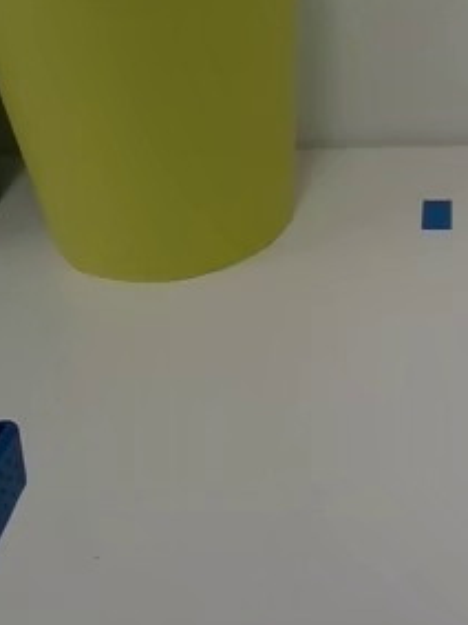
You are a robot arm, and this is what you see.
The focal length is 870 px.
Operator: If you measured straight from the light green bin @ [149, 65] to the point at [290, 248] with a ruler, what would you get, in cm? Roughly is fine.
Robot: 15 cm
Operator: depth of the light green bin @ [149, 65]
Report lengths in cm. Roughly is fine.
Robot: 43 cm
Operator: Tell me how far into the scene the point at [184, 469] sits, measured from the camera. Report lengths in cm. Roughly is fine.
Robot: 39 cm
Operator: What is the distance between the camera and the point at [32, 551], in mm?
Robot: 368 mm
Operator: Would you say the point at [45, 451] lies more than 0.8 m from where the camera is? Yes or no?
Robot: no
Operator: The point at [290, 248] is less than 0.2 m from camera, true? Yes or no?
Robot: no
